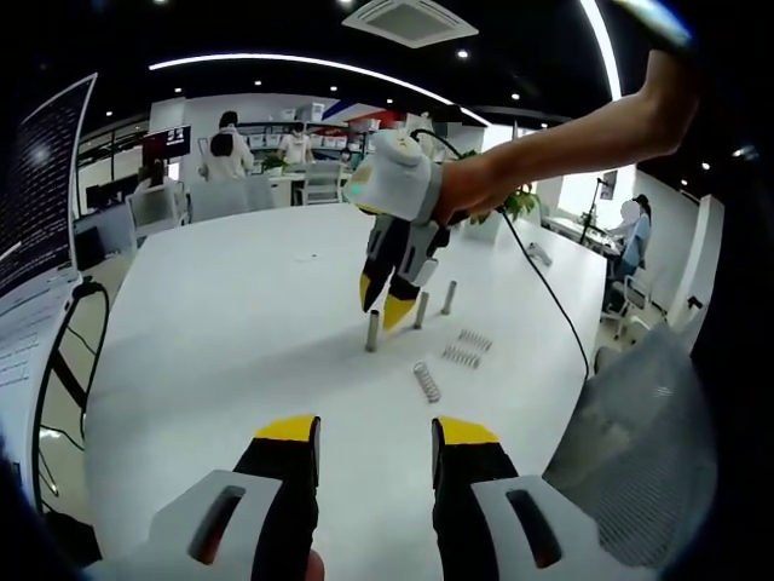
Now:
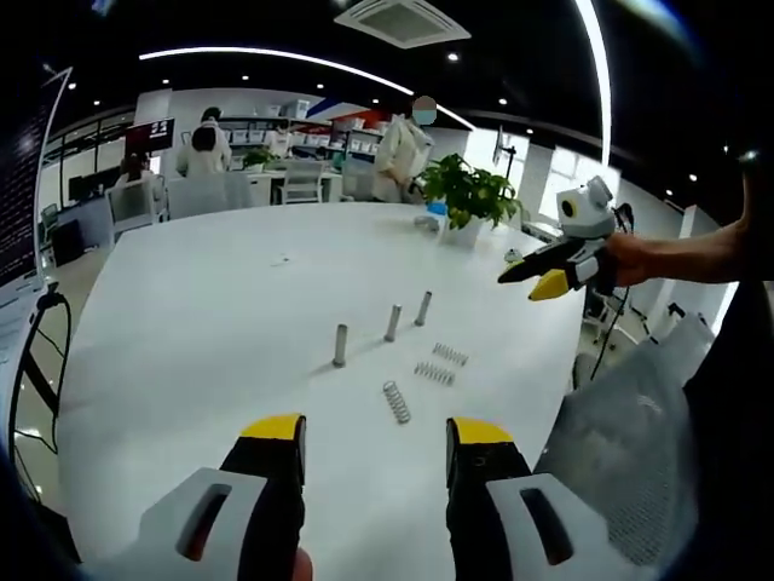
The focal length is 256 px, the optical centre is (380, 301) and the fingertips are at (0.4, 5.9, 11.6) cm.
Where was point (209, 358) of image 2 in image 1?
[240, 349]
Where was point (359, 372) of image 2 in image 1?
[390, 356]
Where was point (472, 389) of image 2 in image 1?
[494, 373]
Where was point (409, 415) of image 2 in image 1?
[439, 394]
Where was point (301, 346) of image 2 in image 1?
[332, 334]
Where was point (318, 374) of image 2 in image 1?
[351, 358]
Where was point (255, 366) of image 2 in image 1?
[288, 353]
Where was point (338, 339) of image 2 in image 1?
[370, 325]
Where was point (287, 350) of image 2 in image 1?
[319, 338]
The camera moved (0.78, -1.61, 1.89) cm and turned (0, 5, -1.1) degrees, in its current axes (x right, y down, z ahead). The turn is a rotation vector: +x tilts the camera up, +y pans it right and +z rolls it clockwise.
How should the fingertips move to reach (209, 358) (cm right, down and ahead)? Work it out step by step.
Same point in image 1: (240, 349)
Lens distortion: too large to triangulate
Depth ~ 26.7 cm
Right of the camera ~ -21.6 cm
Down from the camera ~ 7.3 cm
From the fingertips = (right, down, depth) - fingertips = (-21.6, 7.3, 26.7) - (0.4, 5.9, 11.6) = (-22.0, 1.4, 15.1) cm
Would closing now pinch that exact spot? no
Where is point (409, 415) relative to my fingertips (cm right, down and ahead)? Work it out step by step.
Same point in image 1: (439, 394)
Lens distortion: small
With the camera's turn undone = (439, 394) rotated by (0, -5, 1.1) degrees = (414, 393)
Parallax in y = 393 - 415 = -22 px
Pixels from centre = 393 - 301 = 92 px
Depth = (focal length * move down - pixels from centre * move ahead) / parallax = (256 * (-1.61) - 92 * 1.89) / (-22) = (-412.16 - 173.88) / (-22) = -586.04 / (-22) = 26.6 cm
Right of the camera ~ 3.2 cm
Down from the camera ~ 12.8 cm
From the fingertips = (right, down, depth) - fingertips = (3.2, 12.8, 26.6) - (0.4, 5.9, 11.6) = (2.8, 6.9, 15.0) cm
Would closing now pinch that exact spot? no
